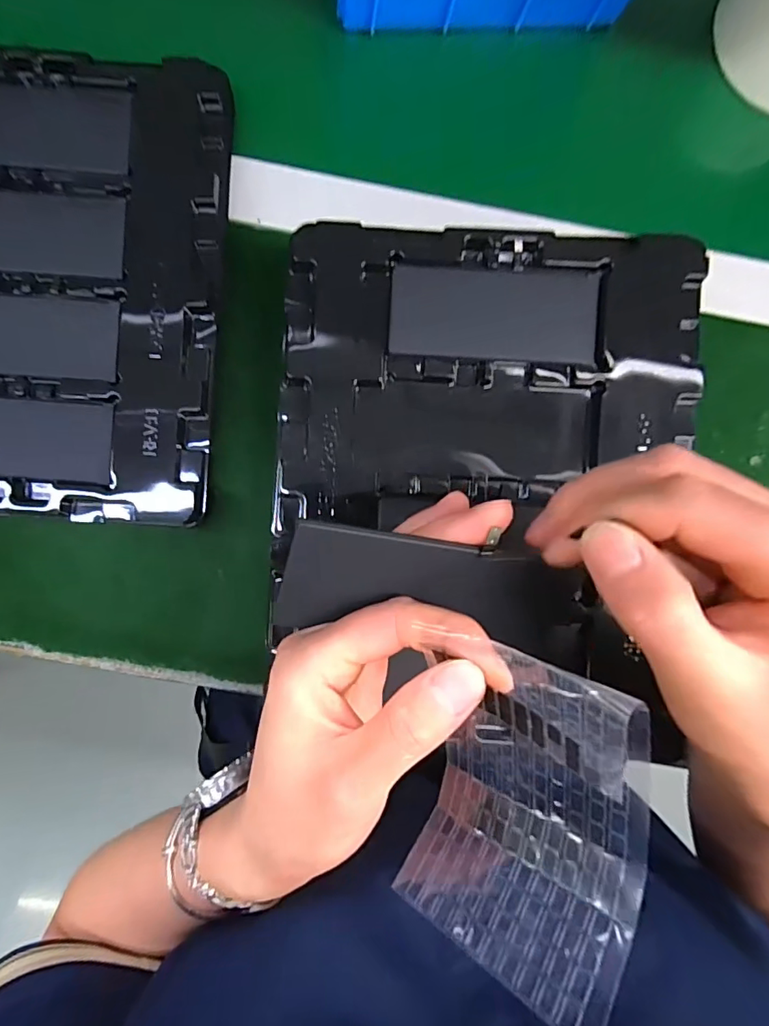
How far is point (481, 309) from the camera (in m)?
0.263
